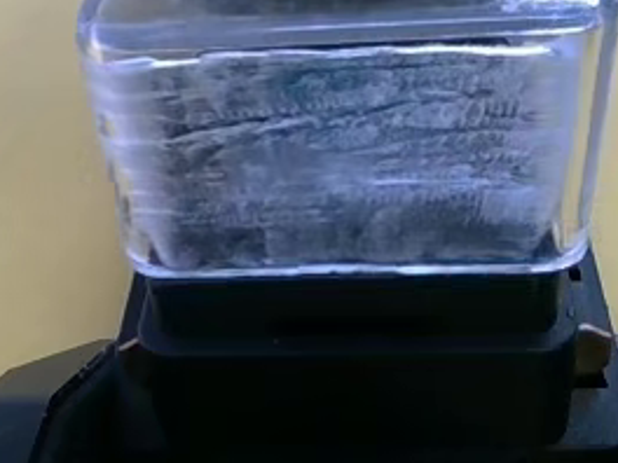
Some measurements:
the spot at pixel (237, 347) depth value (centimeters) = 7.5
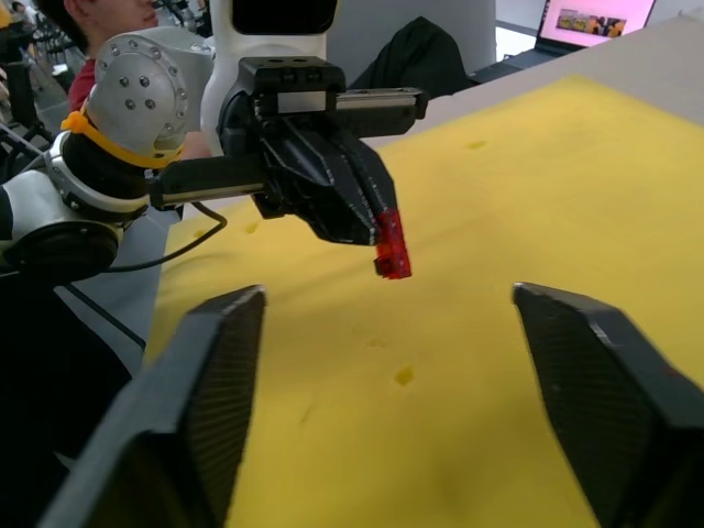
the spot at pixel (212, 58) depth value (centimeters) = 22.2
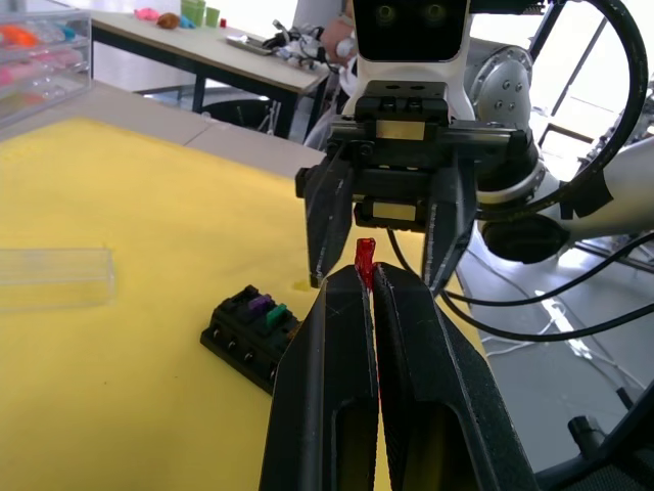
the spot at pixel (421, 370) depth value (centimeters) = 6.1
